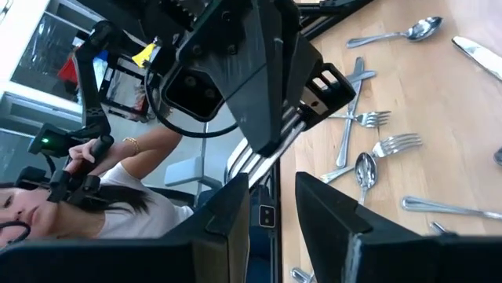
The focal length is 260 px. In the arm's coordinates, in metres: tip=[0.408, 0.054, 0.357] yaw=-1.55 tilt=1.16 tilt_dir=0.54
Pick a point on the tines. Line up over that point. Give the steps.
Tines: at (289, 137)
Where the gripper would land: (477, 258)
Offset right in the picture ~ 0.010 m (measured in the arm's xy plane; from this camera angle, the point appears left of the landing spot)
Offset up in the picture ~ 0.019 m
Picture right, in the arm's axes = (cos(yaw), sin(yaw)) = (cos(-1.55), sin(-1.55)) = (0.021, -1.000)
Picture up, in the arm's axes = (-sin(yaw), cos(yaw)) = (1.000, 0.021)
Move = offset right * picture right + offset up * picture up = 0.010 * (0.021, -1.000) + 0.019 * (1.000, 0.021) = (0.019, -0.010) m
Goal = tip + move = (0.408, 0.054) + (0.019, -0.010) = (0.427, 0.044) m
Distance to move = sqrt(0.019**2 + (-0.010)**2) = 0.021 m
Already lined up (within 0.02 m)? 0.021 >= 0.02, so no
